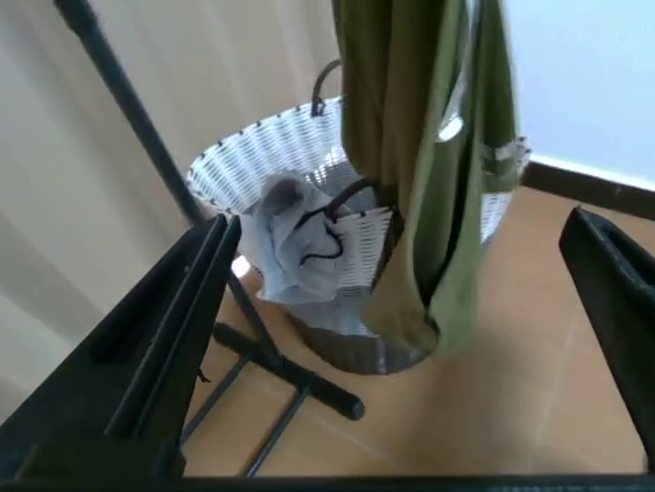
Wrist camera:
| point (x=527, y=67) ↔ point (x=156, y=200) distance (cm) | 91.1 |
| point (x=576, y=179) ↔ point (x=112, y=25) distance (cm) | 107.6 |
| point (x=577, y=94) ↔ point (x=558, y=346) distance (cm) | 60.9 |
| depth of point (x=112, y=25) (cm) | 72.9 |
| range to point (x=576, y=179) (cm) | 111.1 |
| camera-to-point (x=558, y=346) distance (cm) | 85.8 |
